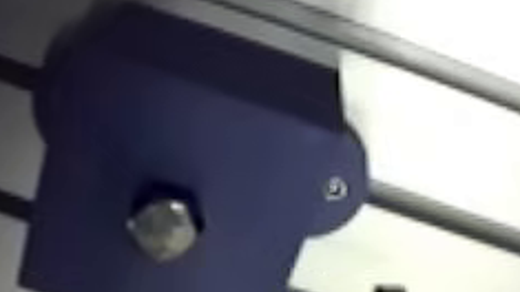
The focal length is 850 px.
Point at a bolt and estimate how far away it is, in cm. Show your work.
Pixel: (162, 224)
Endpoints: (135, 243), (193, 215)
Size in pixels = √((193 − 135)² + (243 − 215)²) = 64 px
True size ≈ 1.7 cm
Depth = focal length × true size / size in pixels = 850 × 1.7 / 64 = 22.6 cm
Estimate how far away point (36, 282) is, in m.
0.233
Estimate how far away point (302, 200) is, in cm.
22.3
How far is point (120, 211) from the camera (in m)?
0.225
